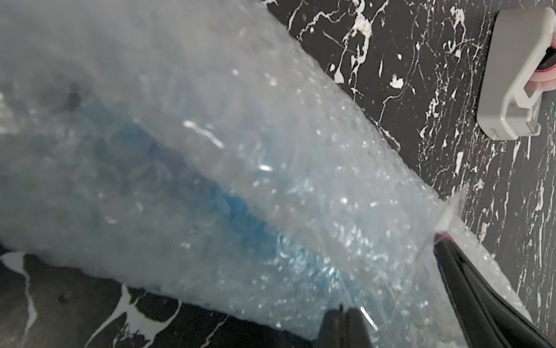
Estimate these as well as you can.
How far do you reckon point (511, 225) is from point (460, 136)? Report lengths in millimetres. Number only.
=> 171
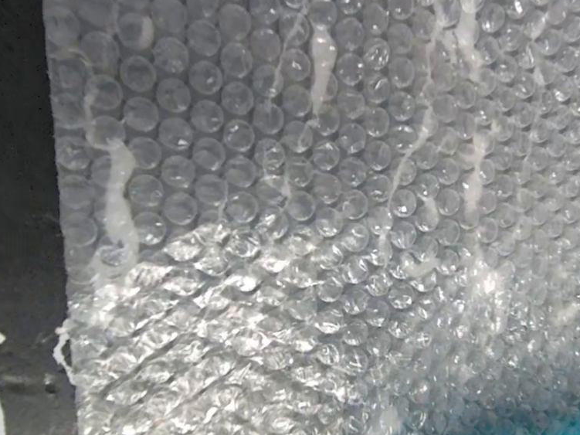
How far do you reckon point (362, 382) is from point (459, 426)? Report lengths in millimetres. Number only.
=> 52
